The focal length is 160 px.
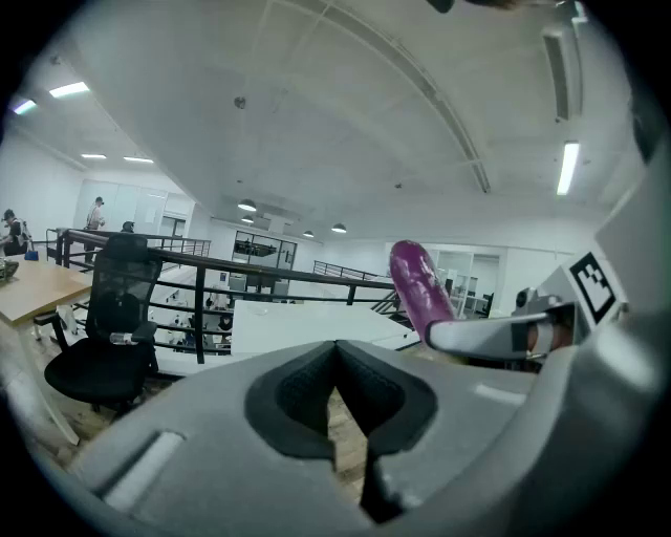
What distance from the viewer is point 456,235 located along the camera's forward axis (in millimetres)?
3809

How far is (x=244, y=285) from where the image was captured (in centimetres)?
695.7

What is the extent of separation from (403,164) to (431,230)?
224.7 centimetres

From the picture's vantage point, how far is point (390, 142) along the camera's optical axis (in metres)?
2.29

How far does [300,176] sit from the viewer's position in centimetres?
378.2

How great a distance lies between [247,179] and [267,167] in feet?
2.85

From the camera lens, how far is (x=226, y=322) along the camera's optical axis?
444.8 cm

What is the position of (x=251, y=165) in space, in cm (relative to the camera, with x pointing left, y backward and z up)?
(197.8, -307.8, 238.9)

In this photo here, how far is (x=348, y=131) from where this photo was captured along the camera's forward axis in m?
2.24

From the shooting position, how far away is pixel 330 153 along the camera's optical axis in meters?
2.87

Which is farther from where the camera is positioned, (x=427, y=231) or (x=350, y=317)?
(x=427, y=231)

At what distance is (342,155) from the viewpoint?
113.89 inches

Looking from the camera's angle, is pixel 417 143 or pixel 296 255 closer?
pixel 417 143

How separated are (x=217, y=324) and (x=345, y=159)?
19.988 ft

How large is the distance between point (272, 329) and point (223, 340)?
4.65m

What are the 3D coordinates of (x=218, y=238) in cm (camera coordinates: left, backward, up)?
(445.0, -518.5, 108.0)

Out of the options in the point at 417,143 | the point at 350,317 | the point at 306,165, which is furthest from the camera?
the point at 306,165

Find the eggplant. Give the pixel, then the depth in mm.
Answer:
[418, 288], 134 mm
